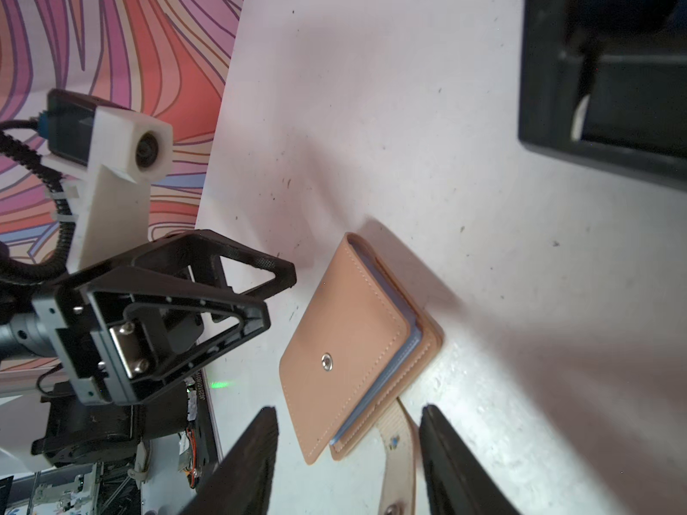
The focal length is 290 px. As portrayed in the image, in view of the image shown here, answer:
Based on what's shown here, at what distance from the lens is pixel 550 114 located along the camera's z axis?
7.3cm

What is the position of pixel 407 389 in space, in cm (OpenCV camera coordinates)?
(3.2, 6.1, 14.3)

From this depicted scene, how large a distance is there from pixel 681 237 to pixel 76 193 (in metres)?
0.263

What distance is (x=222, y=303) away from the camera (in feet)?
0.532

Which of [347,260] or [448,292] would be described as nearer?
[448,292]

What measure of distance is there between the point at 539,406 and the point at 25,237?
28.07 inches

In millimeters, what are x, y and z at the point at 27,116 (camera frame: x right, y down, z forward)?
(-452, -190, 421)

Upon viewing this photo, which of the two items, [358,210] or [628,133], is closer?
[628,133]

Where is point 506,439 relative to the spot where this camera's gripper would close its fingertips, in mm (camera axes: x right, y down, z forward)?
(61, 13, 13)

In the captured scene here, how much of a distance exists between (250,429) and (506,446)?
93 millimetres

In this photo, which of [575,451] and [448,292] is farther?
[448,292]

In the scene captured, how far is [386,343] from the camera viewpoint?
0.130 m

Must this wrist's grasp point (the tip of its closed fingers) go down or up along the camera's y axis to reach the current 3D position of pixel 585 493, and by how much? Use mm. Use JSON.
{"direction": "down", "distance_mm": 19}

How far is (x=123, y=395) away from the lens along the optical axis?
161 millimetres

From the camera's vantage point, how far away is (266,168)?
0.984 ft

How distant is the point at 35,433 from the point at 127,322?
0.286 m

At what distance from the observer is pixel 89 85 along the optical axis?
43.7cm

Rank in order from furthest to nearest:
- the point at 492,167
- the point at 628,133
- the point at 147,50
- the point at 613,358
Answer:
the point at 147,50 > the point at 492,167 > the point at 613,358 > the point at 628,133

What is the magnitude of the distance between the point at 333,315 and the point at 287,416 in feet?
0.378

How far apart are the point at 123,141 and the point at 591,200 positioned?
0.702ft

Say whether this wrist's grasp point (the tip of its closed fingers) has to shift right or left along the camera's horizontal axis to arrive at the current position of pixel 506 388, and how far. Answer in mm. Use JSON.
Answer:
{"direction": "right", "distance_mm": 61}

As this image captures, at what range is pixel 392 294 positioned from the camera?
0.139 meters

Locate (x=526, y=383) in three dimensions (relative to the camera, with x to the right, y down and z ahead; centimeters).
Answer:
(6.7, 4.3, 10.3)

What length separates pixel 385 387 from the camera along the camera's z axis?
14.4cm

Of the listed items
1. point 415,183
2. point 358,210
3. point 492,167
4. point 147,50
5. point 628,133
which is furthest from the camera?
point 147,50

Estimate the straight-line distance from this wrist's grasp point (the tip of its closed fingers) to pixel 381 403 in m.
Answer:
0.060

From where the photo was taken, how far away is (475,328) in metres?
0.120
